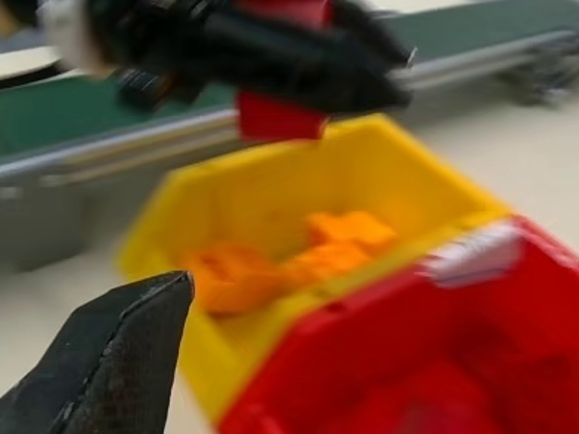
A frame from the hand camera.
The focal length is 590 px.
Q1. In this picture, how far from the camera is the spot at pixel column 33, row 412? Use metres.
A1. 0.062 m, roughly.

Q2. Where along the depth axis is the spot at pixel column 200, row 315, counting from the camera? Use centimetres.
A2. It's 27.9 cm away.

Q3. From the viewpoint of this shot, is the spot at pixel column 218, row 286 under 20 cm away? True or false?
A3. false

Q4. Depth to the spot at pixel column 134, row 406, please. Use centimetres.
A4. About 7.7 cm from the camera.

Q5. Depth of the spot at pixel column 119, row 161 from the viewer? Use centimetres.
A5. The depth is 35.1 cm.

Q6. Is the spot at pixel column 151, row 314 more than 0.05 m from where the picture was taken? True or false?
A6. true

